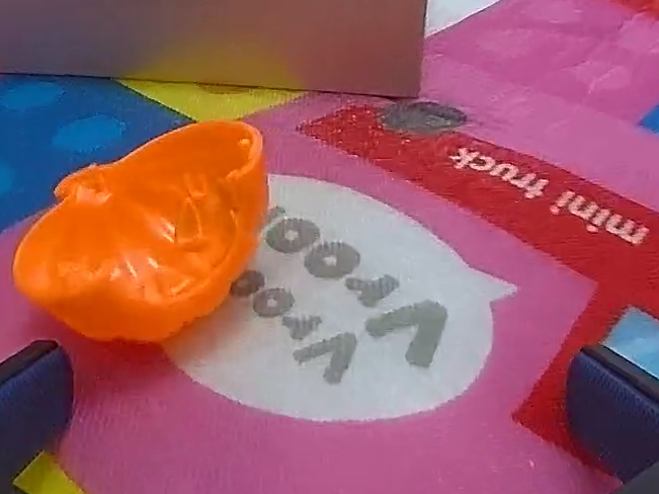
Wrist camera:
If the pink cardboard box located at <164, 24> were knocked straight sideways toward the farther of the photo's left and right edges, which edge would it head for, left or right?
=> Right.
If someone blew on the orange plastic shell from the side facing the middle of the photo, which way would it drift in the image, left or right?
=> Left.
